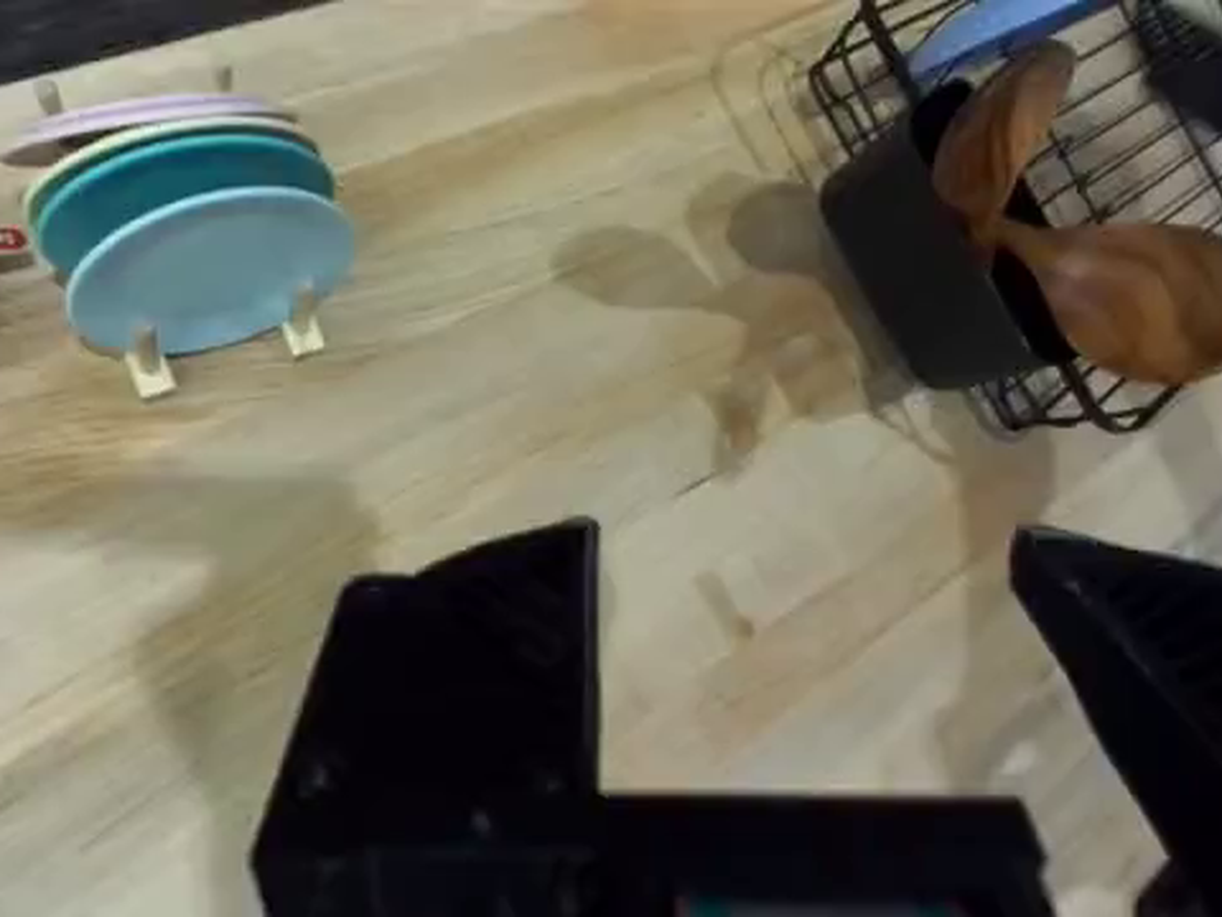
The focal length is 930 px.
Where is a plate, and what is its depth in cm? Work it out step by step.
Location: (197, 271)
Endpoints: (66, 307), (353, 235)
Size in pixels = √((353 - 66)² + (307 - 235)²) = 296 px
Actual size ≈ 11.1 cm
Depth = focal length · actual size / size in pixels = 930 · 11.1 / 296 = 34.9 cm
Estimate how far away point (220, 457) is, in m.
0.43
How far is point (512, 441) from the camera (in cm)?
48.4
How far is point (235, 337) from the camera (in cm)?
42.4
